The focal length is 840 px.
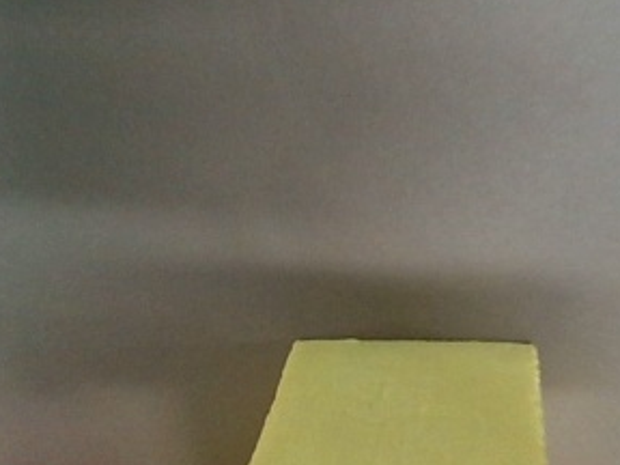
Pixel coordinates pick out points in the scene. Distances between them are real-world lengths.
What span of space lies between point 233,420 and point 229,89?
94 mm

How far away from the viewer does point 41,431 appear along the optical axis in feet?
0.82

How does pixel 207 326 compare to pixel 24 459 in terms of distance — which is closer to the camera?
pixel 207 326

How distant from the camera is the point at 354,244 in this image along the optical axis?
0.676 ft

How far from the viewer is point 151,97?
0.20 metres

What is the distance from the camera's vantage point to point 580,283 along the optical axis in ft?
0.65

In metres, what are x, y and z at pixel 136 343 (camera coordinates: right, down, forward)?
(-0.044, 0.029, 0.232)

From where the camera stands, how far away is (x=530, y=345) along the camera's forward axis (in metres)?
0.20

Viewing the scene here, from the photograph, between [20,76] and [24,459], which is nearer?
[20,76]

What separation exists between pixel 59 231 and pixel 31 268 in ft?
0.05

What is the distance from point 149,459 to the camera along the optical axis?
248 millimetres

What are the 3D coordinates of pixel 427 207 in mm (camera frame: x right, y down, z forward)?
(28, -6, 198)

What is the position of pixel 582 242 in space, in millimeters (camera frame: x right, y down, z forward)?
(65, 2, 193)

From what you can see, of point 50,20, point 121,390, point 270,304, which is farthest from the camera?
point 121,390

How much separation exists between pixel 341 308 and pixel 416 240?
0.091 ft

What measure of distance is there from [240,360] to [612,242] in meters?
0.10

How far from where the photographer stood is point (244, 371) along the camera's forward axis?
0.23 m

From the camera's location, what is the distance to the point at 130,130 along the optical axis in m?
0.20

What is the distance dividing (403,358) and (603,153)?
0.07 m

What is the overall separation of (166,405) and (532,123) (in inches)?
4.98

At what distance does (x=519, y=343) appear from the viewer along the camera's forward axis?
20.8 centimetres

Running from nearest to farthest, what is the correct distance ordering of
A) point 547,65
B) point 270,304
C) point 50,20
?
1. point 547,65
2. point 50,20
3. point 270,304
